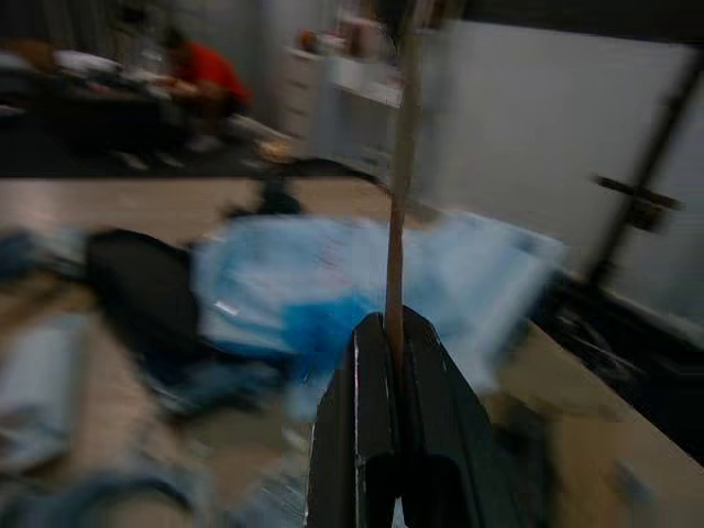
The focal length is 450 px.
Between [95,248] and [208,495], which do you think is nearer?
[208,495]

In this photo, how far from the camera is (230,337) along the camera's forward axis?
0.300m

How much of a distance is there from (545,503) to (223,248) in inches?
11.04

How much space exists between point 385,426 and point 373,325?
1.02 inches

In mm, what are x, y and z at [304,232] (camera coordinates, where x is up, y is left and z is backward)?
(21, 40, -380)

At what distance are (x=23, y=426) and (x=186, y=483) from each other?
0.097 metres

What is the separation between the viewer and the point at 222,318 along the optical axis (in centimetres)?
31.4

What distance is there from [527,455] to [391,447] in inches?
9.95

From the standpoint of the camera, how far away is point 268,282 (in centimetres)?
34.4

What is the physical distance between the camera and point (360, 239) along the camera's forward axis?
378 mm

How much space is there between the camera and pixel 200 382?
11.36 inches

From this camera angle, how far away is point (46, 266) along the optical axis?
39.1 cm

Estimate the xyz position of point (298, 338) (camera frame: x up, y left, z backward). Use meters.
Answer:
(-0.055, 0.036, -0.304)

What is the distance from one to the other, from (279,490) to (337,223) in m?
0.219

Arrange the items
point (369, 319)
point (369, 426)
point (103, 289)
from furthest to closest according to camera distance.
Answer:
point (103, 289)
point (369, 319)
point (369, 426)

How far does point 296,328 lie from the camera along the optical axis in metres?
0.306

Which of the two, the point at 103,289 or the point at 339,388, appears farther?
the point at 103,289

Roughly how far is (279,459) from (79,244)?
284 mm

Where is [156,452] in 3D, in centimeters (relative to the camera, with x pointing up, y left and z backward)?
(-11.3, 11.2, -25.9)

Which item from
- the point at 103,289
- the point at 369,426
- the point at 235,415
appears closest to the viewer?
the point at 369,426

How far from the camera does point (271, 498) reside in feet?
0.750

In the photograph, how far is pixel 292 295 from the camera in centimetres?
33.3

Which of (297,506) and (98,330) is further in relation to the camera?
(98,330)
